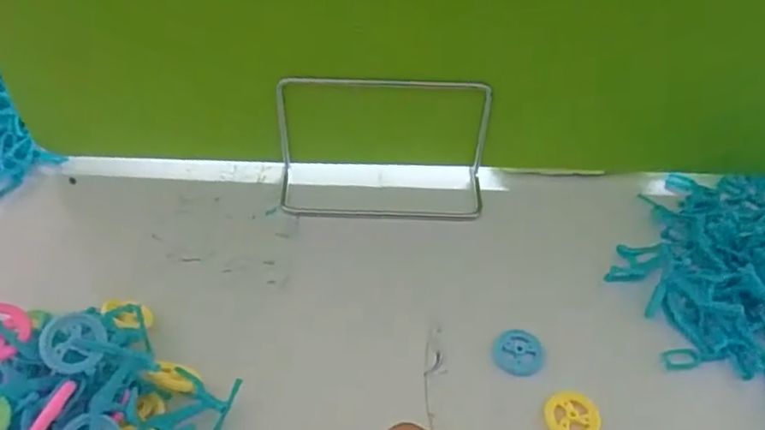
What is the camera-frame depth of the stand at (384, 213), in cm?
44.8
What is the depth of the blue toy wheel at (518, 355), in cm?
38.1
